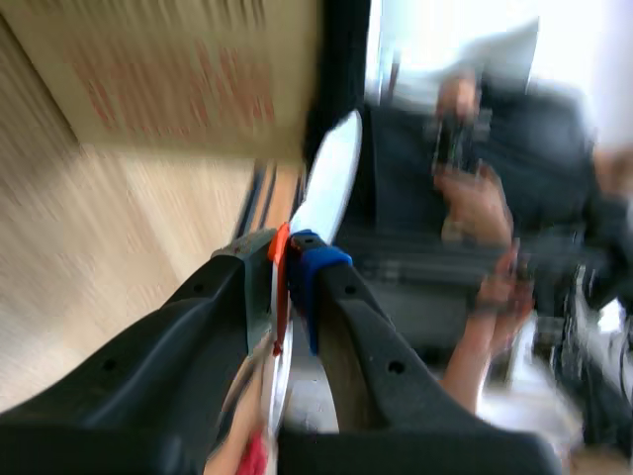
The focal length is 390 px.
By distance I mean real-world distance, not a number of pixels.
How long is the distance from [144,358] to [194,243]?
234 mm

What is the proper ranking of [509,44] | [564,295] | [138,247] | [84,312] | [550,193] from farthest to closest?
[509,44] → [550,193] → [564,295] → [138,247] → [84,312]

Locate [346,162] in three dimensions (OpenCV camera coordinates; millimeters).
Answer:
(10, -30, 160)

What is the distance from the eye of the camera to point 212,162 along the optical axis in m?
0.152

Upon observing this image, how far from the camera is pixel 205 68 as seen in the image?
12.0cm

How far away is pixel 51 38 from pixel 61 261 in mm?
84

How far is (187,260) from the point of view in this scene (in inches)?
10.88

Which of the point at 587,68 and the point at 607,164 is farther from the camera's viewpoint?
the point at 587,68

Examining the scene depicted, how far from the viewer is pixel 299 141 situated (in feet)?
0.447

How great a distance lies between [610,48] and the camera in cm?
211.0

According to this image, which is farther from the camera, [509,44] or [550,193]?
[509,44]

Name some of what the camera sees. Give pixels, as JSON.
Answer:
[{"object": "white disc paddle", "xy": [332, 183]}]

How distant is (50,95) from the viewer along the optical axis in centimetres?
14.0

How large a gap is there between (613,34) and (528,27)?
429 millimetres

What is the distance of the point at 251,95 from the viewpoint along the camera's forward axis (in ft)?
0.410

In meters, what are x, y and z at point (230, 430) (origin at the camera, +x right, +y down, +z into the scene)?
(-0.102, 0.218, 0.427)

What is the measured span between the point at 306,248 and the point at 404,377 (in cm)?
4.6

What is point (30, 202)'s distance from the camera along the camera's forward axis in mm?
137
